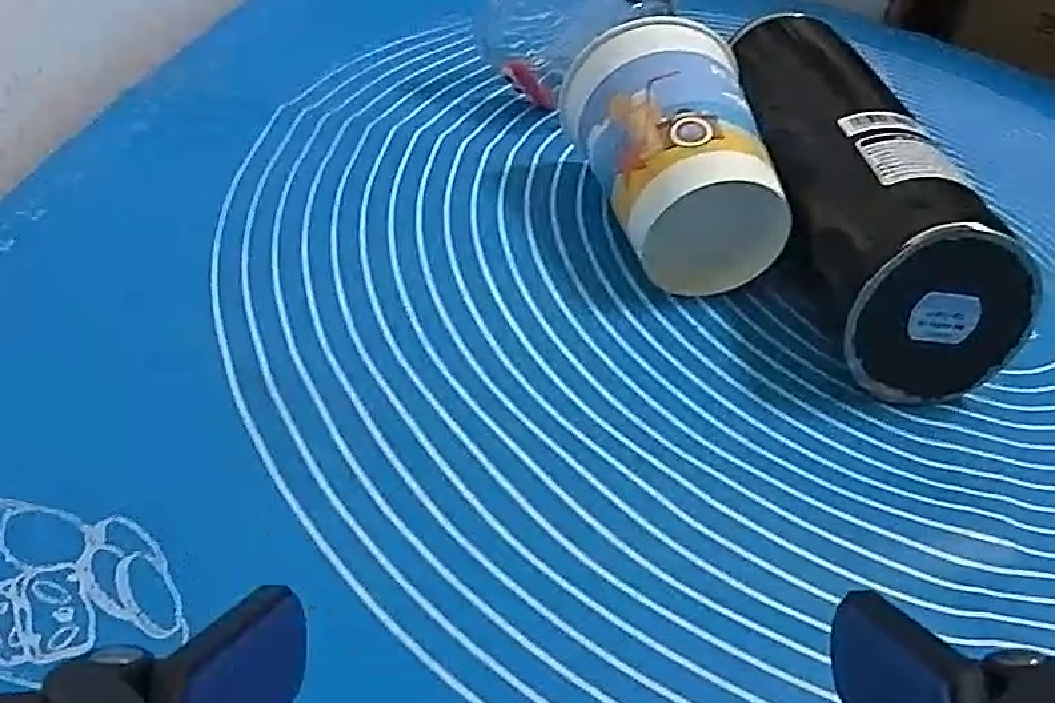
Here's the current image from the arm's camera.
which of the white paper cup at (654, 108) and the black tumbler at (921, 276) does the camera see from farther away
white paper cup
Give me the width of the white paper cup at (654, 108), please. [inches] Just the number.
2.2
